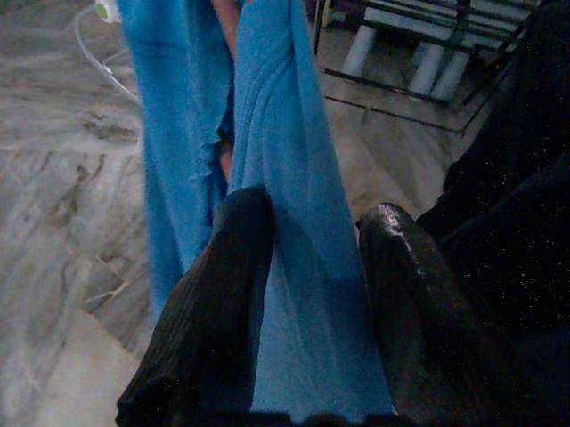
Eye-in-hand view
> Compute the norm of the vector from pixel 289,244 to pixel 414,20. Measure in mm. Leave out the unit.
1293
> how far away is pixel 414,20 from the camera in this shot
Measure in mm. Leave out the unit.
1151
> Find the real distance, not the image one, between pixel 126,142 and pixel 107,344. Measure in mm. Leave out the unit.
566
> What's the distance from my viewpoint to pixel 126,142 in mm? Leave out the unit.
1037
> Distance to pixel 107,344 exceeds distance to pixel 280,189 by how much in mm? Leave out the unit.
642
> how far between pixel 94,390 and pixel 280,189
Measure in mm. Leave out the unit.
776
> Which sits closer to the camera, pixel 94,390 or pixel 289,244, in this frame?
pixel 289,244
> Let me know the depth of pixel 275,23. Measure in mm. Leave out the unit.
87
